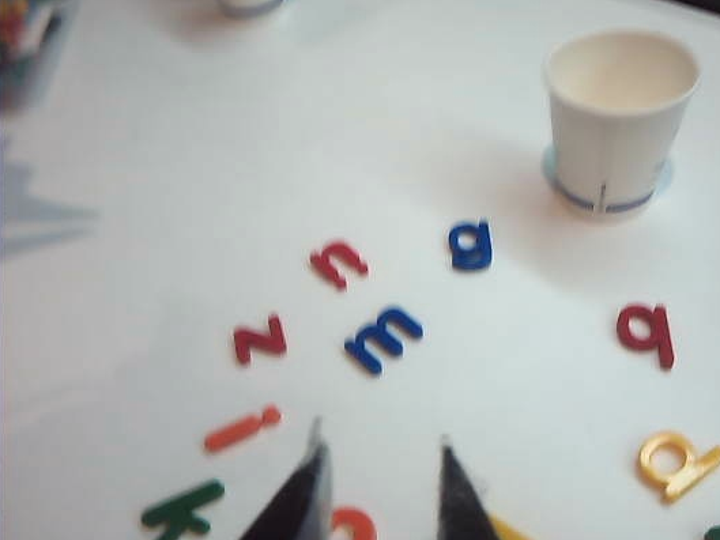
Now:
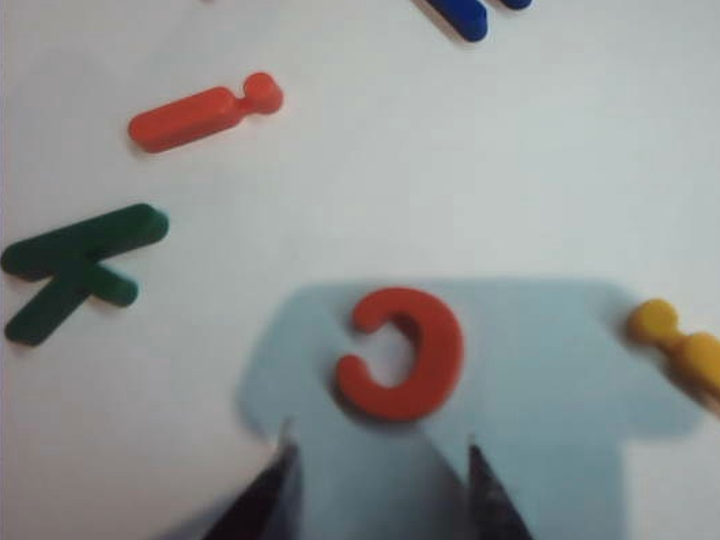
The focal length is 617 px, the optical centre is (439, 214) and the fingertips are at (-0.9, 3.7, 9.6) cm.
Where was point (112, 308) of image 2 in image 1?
[196, 536]
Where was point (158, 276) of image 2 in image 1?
[221, 517]
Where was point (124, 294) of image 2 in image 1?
[203, 528]
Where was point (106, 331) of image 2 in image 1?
out of view
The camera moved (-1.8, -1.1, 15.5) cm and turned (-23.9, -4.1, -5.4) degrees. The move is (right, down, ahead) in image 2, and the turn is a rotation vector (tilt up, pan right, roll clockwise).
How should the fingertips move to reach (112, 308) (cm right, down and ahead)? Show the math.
Match in image 1: (196, 536)
Lens distortion: small
Corrected for the turn = (196, 536) rotated by (23.9, 4.1, 5.4) degrees = (254, 231)
Parallax in x = 254 − 112 = 142 px
Pixels from centre = 254 − 439 = -185 px
Depth = (focal length × move right − pixels from centre × move ahead) / parallax = (617 × (-1.8) − (-185) × 15.5) / 142 = (-1110.6 − (-2867.5)) / 142 = 1756.9 / 142 = 12.4 cm
Right of the camera = (x − centre x) × depth / focal length = (112 − 439) × 12.4 / 617 = -6.6 cm
Down from the camera = (y − centre y) × depth / focal length = (308 − 214) × 12.4 / 617 = 1.9 cm
Offset = (right, down, depth) − fingertips = (-6.6, 1.9, 12.4) − (-0.9, 3.7, 9.6) = (-5.7, -1.8, 2.8) cm
If I closed now, would that point be between the fingertips? no
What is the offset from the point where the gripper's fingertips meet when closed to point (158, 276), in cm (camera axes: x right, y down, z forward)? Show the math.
Match in image 1: (221, 517)
Lens distortion: small
Corrected for the turn = (221, 517) rotated by (23.9, 4.1, 5.4) degrees = (275, 219)
Parallax in x = 275 − 158 = 117 px
Pixels from centre = 275 − 439 = -164 px
Depth = (focal length × move right − pixels from centre × move ahead) / parallax = (617 × (-1.8) − (-164) × 15.5) / 117 = (-1110.6 − (-2542)) / 117 = 1431.4 / 117 = 12.2 cm
Right of the camera = (x − centre x) × depth / focal length = (158 − 439) × 12.2 / 617 = -5.6 cm
Down from the camera = (y − centre y) × depth / focal length = (276 − 214) × 12.2 / 617 = 1.2 cm
Offset = (right, down, depth) − fingertips = (-5.6, 1.2, 12.2) − (-0.9, 3.7, 9.6) = (-4.7, -2.5, 2.6) cm
If I closed now, would that point be between the fingertips? no
